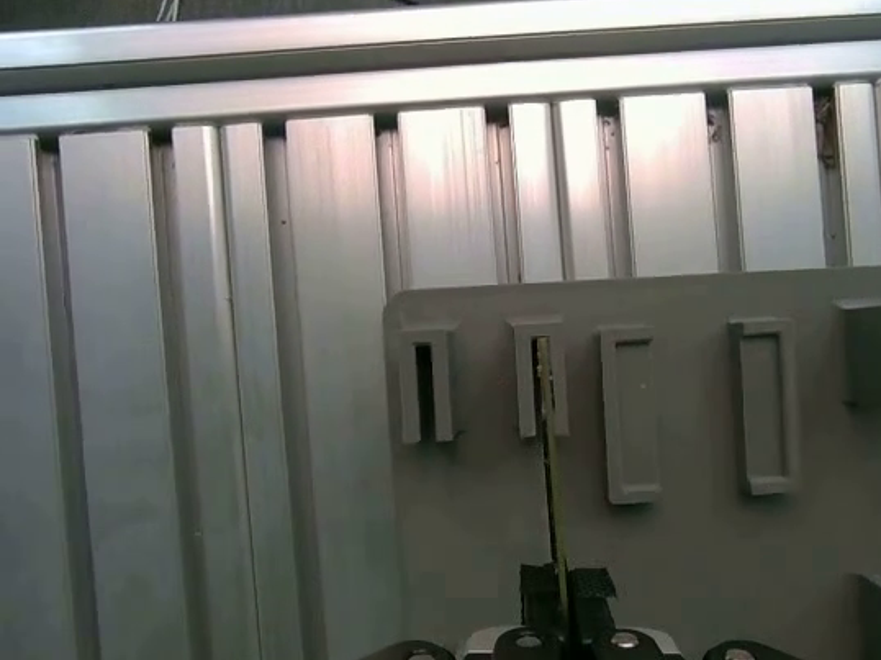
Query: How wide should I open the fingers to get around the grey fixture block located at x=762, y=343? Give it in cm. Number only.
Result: 2.0
